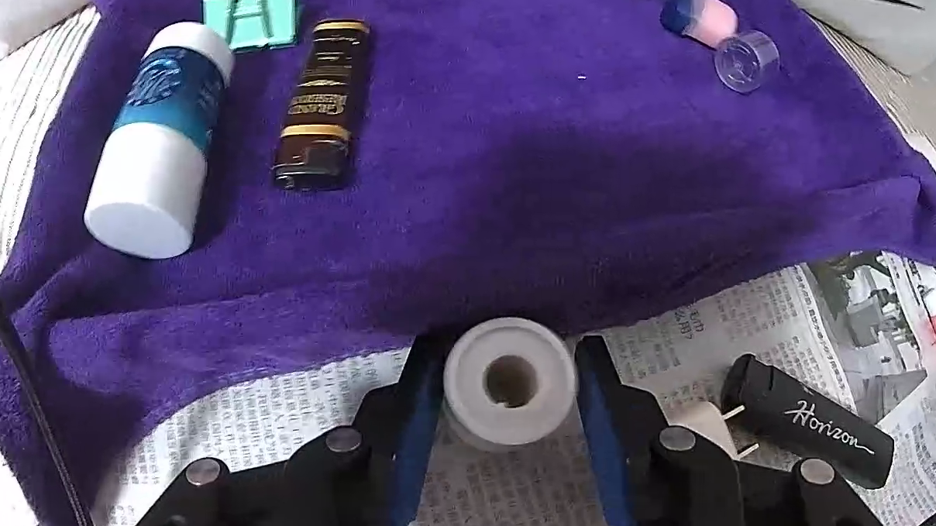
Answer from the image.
### Check whether the width of the white paper-tape roll located at (509, 376) is under 1 cm. (yes/no)
no

### Which is closer to the camera if you compare the purple towel and the white paper-tape roll located at (509, 376)? Reply in plain English.
That's the white paper-tape roll.

### Guess how far the green binder clip is from the lens. Measure in centimeters. Reply in plain English.
Estimated at 16.2 cm.

